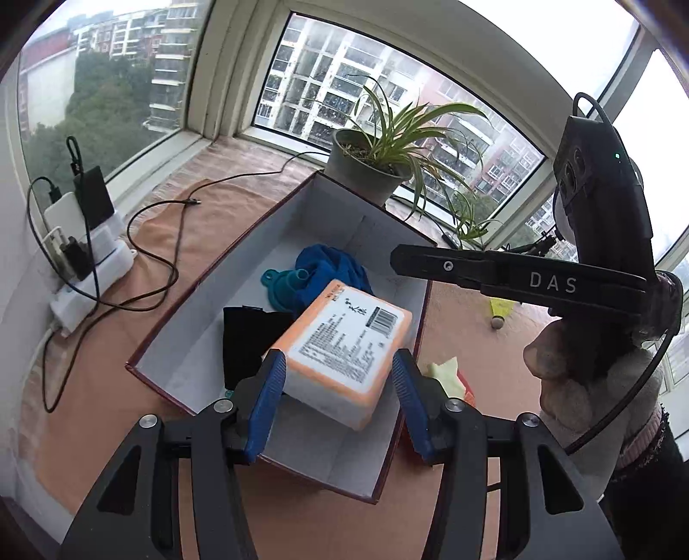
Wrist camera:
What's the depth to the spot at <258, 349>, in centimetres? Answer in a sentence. The range from the camera to the spot at <258, 349> is 22.6cm.
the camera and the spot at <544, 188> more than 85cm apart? No
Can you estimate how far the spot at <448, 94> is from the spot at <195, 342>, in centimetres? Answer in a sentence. The direct distance between the spot at <195, 342> and the spot at <448, 94> works out to 59.6cm.
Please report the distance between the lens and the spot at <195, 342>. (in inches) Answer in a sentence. The spot at <195, 342> is at a depth of 9.4in.
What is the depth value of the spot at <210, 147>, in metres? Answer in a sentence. Looking through the camera, the spot at <210, 147> is about 0.441m away.
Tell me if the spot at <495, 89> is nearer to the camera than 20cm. No
